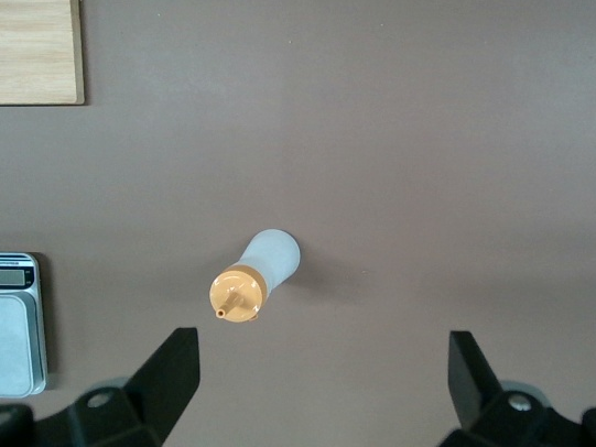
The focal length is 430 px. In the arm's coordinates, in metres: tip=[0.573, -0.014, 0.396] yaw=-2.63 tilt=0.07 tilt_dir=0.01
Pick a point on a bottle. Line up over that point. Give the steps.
Bottle: at (257, 277)
Where the gripper would land: (364, 205)
Error right in the image ≈ -0.101 m
Error up in the image ≈ -0.052 m
Image right, in the arm's axes = (cos(yaw), sin(yaw)) = (cos(-2.63), sin(-2.63)) = (-0.872, -0.490)
Image up, in the arm's axes = (-sin(yaw), cos(yaw)) = (0.490, -0.872)
Move = error right * image right + error up * image up = -0.101 * (-0.872, -0.490) + (-0.052) * (0.490, -0.872) = (0.063, 0.095) m
Goal = tip + move = (0.573, -0.014) + (0.063, 0.095) = (0.636, 0.081) m
Length of the move = sqrt(0.063^2 + 0.095^2) = 0.114 m
Lined up to begin with (within 0.02 m)? 0.114 >= 0.02, so no
